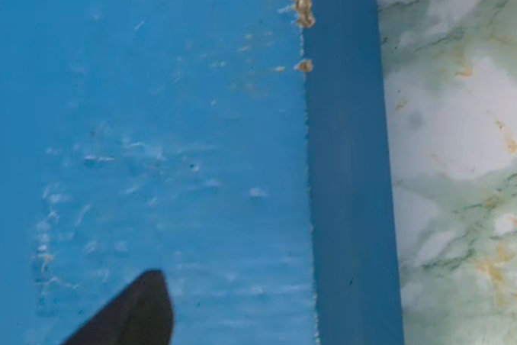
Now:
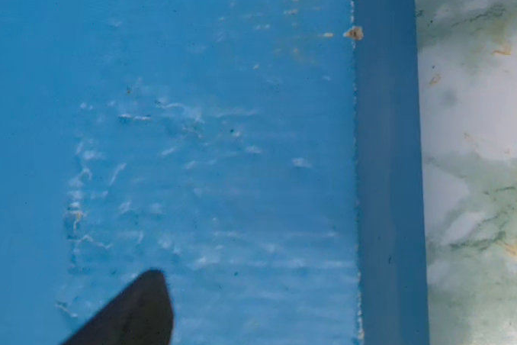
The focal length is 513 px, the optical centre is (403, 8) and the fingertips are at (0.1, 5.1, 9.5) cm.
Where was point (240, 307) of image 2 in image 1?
[203, 337]
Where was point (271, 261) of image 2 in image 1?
[232, 290]
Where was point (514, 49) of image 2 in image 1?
[475, 70]
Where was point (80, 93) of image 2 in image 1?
[45, 139]
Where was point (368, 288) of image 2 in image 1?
[326, 310]
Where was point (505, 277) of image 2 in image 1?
[476, 294]
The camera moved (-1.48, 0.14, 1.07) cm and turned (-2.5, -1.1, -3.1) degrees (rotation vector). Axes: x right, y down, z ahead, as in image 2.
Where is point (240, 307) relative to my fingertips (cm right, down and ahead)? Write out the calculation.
Match in image 1: (203, 337)
Lens distortion: small
With the camera's turn undone = (203, 337) rotated by (2.5, 1.1, 3.1) degrees = (203, 293)
Shift in x = 203 − 240 = -37 px
Pixels from centre = 203 − 403 = -200 px
Depth = (focal length × move right − pixels from centre × move ahead) / shift = (513 × (-1.48) − (-200) × 1.07) / (-37) = (-759.24 − (-214)) / (-37) = -545.24 / (-37) = 14.7 cm
Right of the camera ≈ -4.7 cm
Down from the camera ≈ 8.0 cm
Offset = (right, down, depth) − fingertips = (-4.7, 8.0, 14.7) − (0.1, 5.1, 9.5) = (-4.8, 2.9, 5.2) cm
Would closing now pinch that exact spot? no
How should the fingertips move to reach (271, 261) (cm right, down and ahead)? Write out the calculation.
Match in image 1: (232, 290)
Lens distortion: small
With the camera's turn undone = (232, 290) rotated by (2.5, 1.1, 3.1) degrees = (233, 251)
Shift in x = 233 − 271 = -38 px
Pixels from centre = 233 − 403 = -170 px
Depth = (focal length × move right − pixels from centre × move ahead) / shift = (513 × (-1.48) − (-170) × 1.07) / (-38) = (-759.24 − (-181.9)) / (-38) = -577.34 / (-38) = 15.2 cm
Right of the camera ≈ -3.9 cm
Down from the camera ≈ 7.0 cm
Offset = (right, down, depth) − fingertips = (-3.9, 7.0, 15.2) − (0.1, 5.1, 9.5) = (-4.0, 1.9, 5.7) cm
Would closing now pinch that exact spot? no
